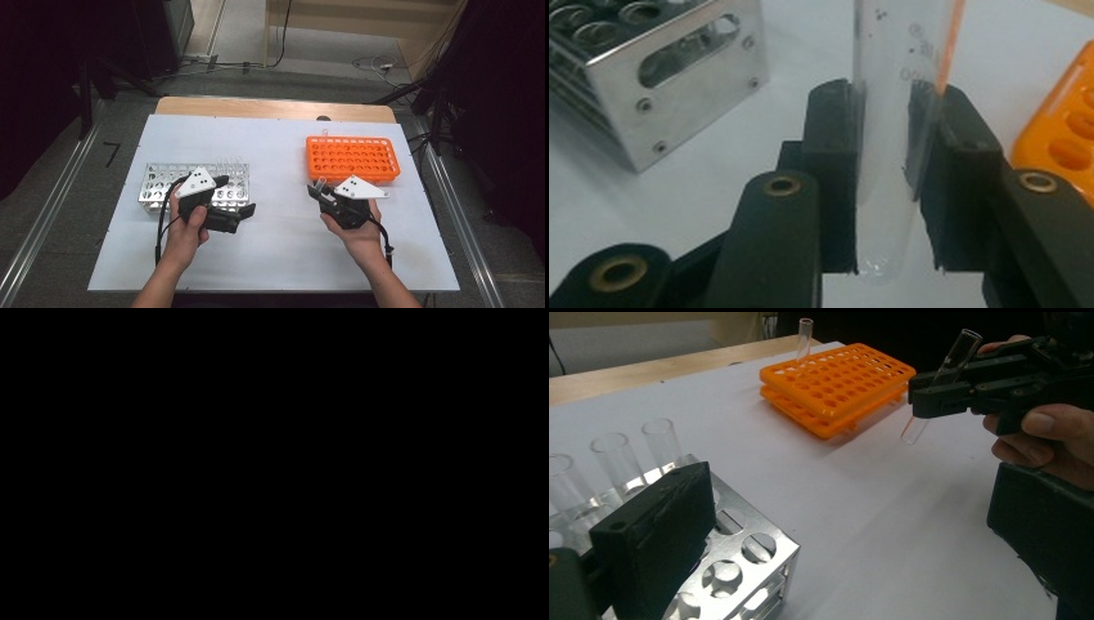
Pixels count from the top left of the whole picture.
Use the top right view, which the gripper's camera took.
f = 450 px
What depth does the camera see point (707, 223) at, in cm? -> 22.5 centimeters
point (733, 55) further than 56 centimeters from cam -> no
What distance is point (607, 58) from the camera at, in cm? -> 19.7 centimeters
